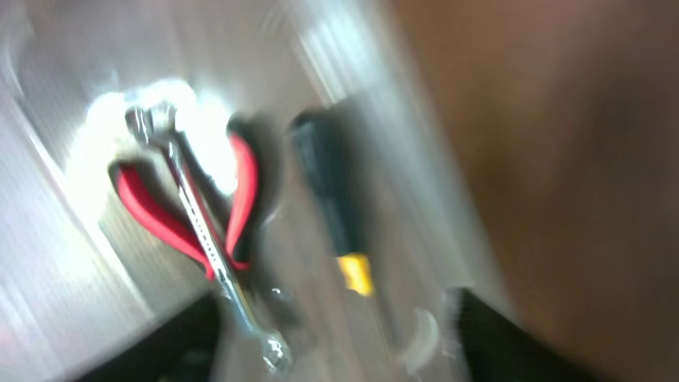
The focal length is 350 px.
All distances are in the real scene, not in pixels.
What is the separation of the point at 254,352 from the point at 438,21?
223 mm

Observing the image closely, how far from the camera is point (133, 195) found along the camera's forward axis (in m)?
0.186

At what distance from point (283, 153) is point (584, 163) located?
17.5 centimetres

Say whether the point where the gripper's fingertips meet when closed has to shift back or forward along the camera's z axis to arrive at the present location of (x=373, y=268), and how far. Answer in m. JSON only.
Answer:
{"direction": "forward", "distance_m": 0.112}

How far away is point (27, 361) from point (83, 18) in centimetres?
21.2

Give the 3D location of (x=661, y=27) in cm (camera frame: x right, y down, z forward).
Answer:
(17.6, -8.8, 18.6)

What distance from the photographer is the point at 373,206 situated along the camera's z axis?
0.200 metres

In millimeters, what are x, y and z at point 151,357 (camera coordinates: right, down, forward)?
(-35, 32, 65)

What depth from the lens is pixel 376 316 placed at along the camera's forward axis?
0.213 meters

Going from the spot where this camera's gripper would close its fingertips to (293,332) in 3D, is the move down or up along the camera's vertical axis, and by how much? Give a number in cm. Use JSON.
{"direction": "down", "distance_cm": 5.4}

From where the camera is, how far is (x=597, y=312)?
0.216m

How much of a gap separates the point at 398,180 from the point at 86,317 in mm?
209

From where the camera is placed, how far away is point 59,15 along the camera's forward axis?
18.1cm

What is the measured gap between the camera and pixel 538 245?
20.8cm

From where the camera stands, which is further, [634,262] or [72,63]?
[634,262]

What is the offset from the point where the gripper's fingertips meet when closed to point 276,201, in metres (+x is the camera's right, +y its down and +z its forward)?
(-0.034, -0.028, 0.104)

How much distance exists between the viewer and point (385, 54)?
0.610 feet

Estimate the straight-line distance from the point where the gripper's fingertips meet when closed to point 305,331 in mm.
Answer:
132

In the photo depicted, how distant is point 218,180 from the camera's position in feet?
0.643

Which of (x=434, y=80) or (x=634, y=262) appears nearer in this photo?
(x=434, y=80)

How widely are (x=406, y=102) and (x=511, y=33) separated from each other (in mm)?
68

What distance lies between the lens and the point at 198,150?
193mm

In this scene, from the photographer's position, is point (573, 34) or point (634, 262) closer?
point (573, 34)

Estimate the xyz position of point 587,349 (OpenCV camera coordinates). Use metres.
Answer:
(0.162, 0.104, 0.220)

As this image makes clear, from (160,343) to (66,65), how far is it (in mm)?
189
